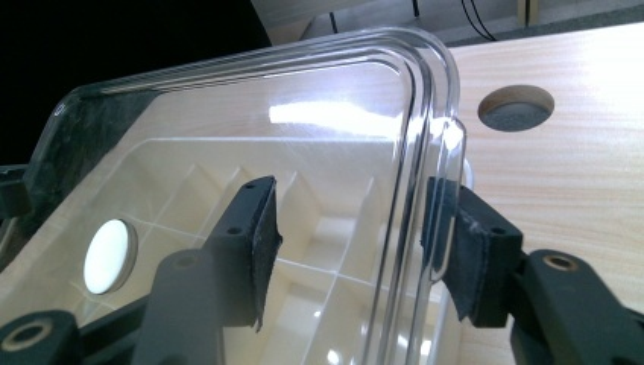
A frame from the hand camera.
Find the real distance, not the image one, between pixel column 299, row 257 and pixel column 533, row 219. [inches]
Roughly 5.9 inches.
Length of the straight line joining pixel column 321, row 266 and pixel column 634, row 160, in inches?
Roughly 7.8 inches.
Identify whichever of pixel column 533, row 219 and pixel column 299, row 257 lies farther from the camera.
Pixel column 299, row 257.
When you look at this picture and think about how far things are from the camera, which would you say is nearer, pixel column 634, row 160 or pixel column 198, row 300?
Pixel column 198, row 300.
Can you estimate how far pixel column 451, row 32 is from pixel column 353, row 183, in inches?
Roughly 55.5 inches.
